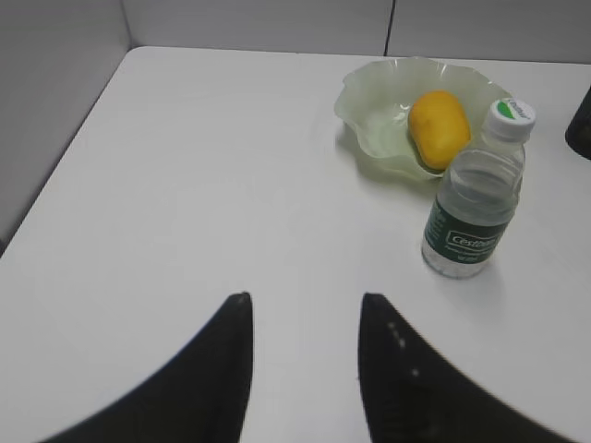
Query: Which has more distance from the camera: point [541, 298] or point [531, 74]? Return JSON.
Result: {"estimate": "point [531, 74]"}
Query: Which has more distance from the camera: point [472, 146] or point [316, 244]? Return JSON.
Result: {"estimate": "point [316, 244]"}
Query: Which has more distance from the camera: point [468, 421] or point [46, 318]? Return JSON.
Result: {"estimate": "point [46, 318]"}
